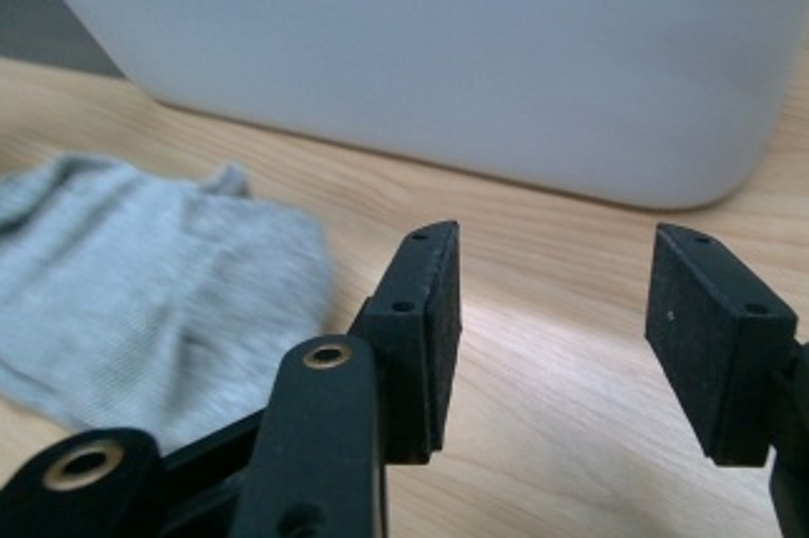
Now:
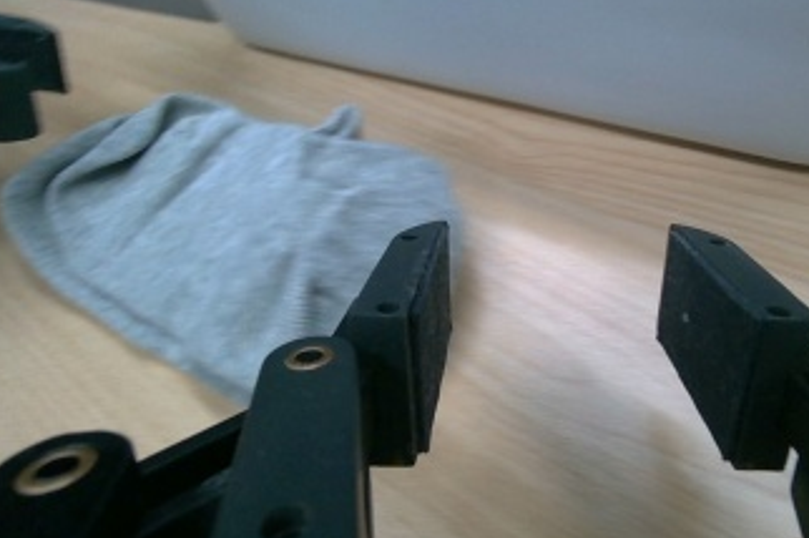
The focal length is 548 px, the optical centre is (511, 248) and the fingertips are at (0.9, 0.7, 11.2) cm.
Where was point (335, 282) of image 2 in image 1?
[208, 331]
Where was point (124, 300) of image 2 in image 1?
[6, 356]
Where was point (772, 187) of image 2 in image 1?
[622, 227]
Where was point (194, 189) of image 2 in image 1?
[84, 245]
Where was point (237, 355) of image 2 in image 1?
[110, 406]
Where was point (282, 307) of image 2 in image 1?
[156, 356]
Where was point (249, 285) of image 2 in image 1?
[127, 336]
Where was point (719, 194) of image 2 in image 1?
[576, 236]
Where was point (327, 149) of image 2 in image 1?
[206, 206]
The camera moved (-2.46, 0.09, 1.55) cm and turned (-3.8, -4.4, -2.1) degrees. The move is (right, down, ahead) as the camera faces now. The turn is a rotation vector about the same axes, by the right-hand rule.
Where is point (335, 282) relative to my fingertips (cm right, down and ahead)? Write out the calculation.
Same point in image 1: (208, 331)
Lens distortion: small
Corrected for the turn = (208, 331) rotated by (3.8, 4.4, 2.1) degrees = (261, 282)
Disparity in x = 261 - 335 = -74 px
Pixels from centre = 261 - 511 = -250 px
Depth = (focal length * move right - pixels from centre * move ahead) / disparity = (548 * (-2.46) - (-250) * 1.55) / (-74) = (-1348.08 - (-387.5)) / (-74) = -960.58 / (-74) = 13.0 cm
Right of the camera = (x - centre x) * depth / focal length = (335 - 511) * 13.0 / 548 = -4.2 cm
Down from the camera = (y - centre y) * depth / focal length = (282 - 248) * 13.0 / 548 = 0.8 cm
From the fingertips = (right, down, depth) - fingertips = (-4.2, 0.8, 13.0) - (0.9, 0.7, 11.2) = (-5.1, 0.1, 1.8) cm
Is that point where the fingertips would close? no
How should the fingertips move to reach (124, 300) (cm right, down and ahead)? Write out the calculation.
Same point in image 1: (6, 356)
Lens distortion: small
Corrected for the turn = (6, 356) rotated by (3.8, 4.4, 2.1) degrees = (80, 297)
Disparity in x = 80 - 124 = -44 px
Pixels from centre = 80 - 511 = -431 px
Depth = (focal length * move right - pixels from centre * move ahead) / disparity = (548 * (-2.46) - (-431) * 1.55) / (-44) = (-1348.08 - (-668.05)) / (-44) = -680.03 / (-44) = 15.5 cm
Right of the camera: about -11.1 cm
Down from the camera: about 1.5 cm
From the fingertips = (right, down, depth) - fingertips = (-11.1, 1.5, 15.5) - (0.9, 0.7, 11.2) = (-12.0, 0.8, 4.3) cm
Is that point where the fingertips would close? no
